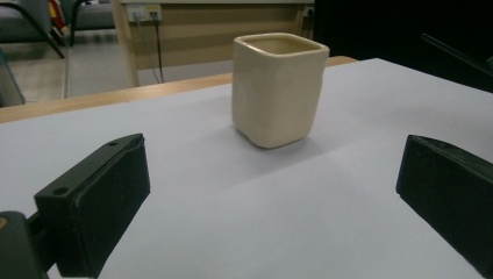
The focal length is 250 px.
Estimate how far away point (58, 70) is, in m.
2.46
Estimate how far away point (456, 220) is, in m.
0.07
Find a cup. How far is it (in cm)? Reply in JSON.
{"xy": [279, 87], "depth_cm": 24.0}
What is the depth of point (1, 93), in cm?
121.5
